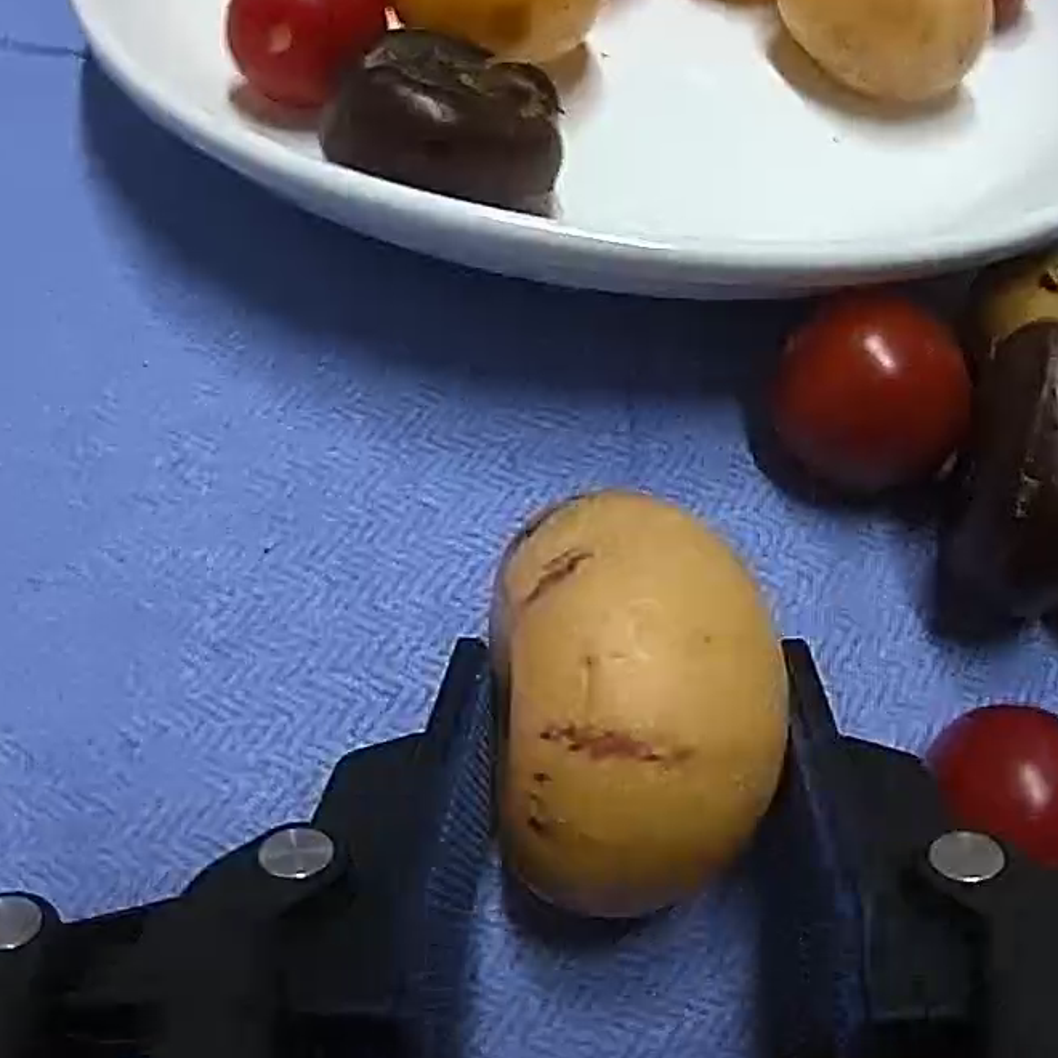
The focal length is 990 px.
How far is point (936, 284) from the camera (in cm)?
16.3
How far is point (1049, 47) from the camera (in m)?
0.22
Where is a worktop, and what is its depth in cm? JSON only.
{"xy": [23, 452], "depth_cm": 13.8}
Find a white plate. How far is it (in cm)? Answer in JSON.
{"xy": [953, 196], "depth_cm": 18.6}
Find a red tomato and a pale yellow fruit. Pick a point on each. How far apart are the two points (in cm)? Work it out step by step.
Red tomato: at (868, 391), depth ≈ 13.6 cm
Pale yellow fruit: at (640, 704), depth ≈ 9.2 cm
Difference in the image plane ≈ 4.5 cm
Depth difference = 13.6 − 9.2 = 4.4 cm
Total distance = √(difference in the image plane² + depth difference²) = √(4.5² + 4.4²) = 6.3 cm
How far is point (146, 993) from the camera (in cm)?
6.3
